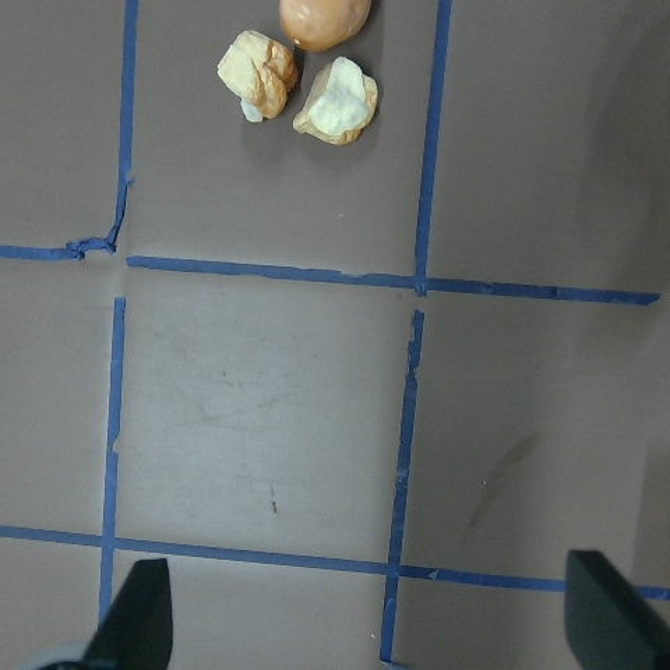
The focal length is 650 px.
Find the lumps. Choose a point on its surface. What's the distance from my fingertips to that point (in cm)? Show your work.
Where the fingertips would meet: at (365, 569), depth ≈ 16.0 cm
Lumps: at (261, 73), depth ≈ 46.1 cm
Forward = object depth − fingertip depth = 46.1 − 16.0 = 30.1 cm
Right of the fingertips ≈ -5.0 cm
Down from the fingertips ≈ -24.6 cm
Distance = √(forward² + right² + down²) = √(30.1² + (-5.0)² + (-24.6)²) = 39.2 cm
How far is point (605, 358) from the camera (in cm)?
50.9
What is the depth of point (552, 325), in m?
0.509
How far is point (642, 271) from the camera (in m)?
0.501
